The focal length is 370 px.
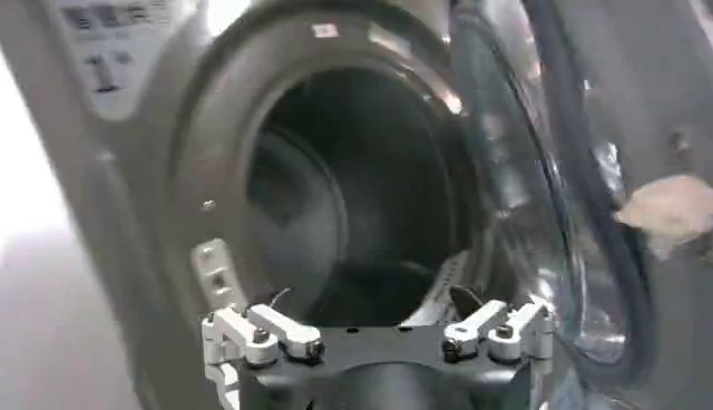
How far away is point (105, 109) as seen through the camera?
13.41 inches

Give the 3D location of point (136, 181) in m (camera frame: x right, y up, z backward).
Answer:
(-0.213, 0.028, -0.352)

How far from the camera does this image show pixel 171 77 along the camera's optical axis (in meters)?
0.364

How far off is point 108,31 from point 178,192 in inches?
6.36

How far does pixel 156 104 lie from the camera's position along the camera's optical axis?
359mm

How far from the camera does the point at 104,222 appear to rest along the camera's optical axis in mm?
348

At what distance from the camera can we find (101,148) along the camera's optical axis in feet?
1.124

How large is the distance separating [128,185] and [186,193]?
5.2 cm

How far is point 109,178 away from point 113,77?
0.095 metres

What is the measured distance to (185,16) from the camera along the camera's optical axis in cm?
37.0

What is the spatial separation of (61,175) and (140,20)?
0.547 feet

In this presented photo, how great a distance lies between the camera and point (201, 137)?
0.387m

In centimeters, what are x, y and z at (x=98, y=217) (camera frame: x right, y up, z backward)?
(-24.7, -0.8, -34.7)

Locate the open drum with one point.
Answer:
[357, 201]

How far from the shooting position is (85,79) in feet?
1.099
